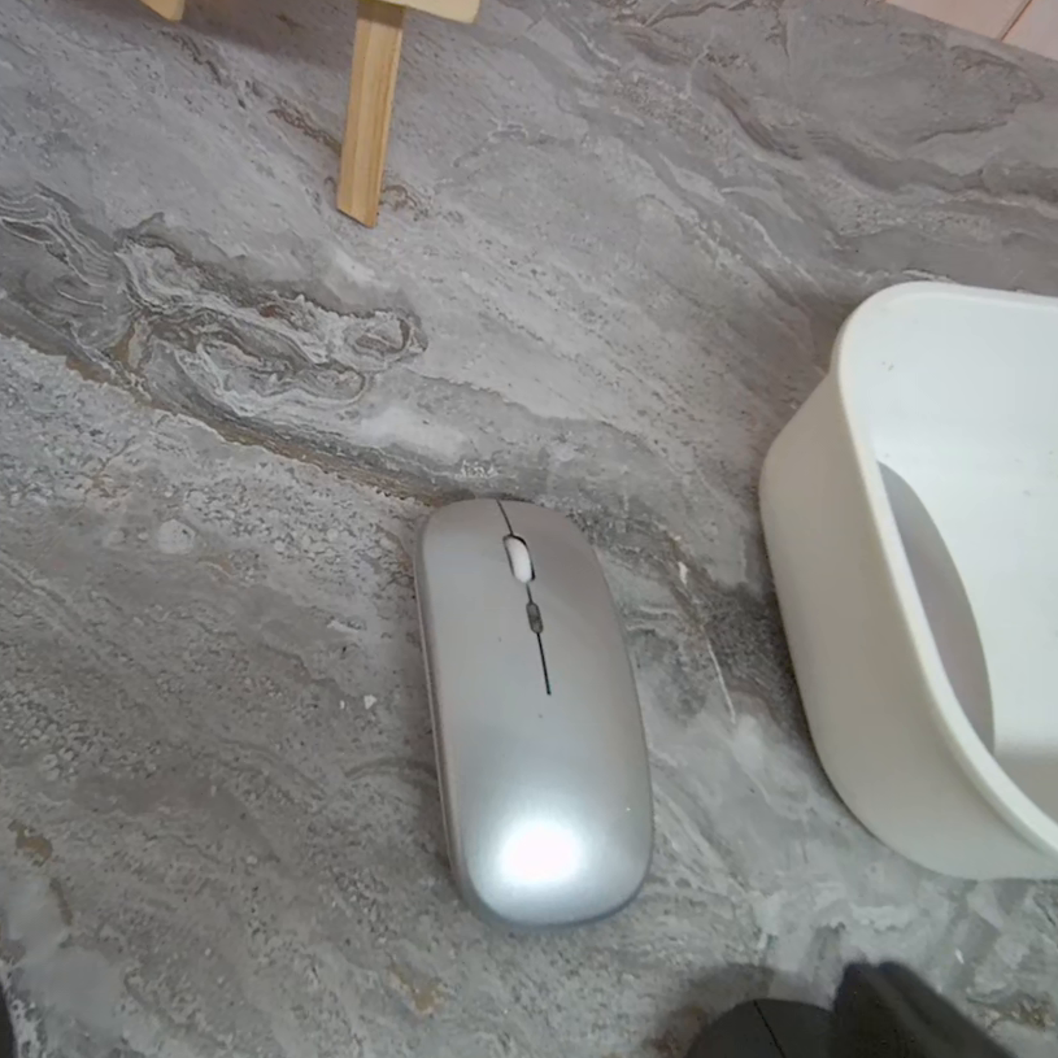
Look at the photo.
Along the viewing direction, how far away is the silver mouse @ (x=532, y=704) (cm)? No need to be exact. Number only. 22
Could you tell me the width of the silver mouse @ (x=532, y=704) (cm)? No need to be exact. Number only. 5
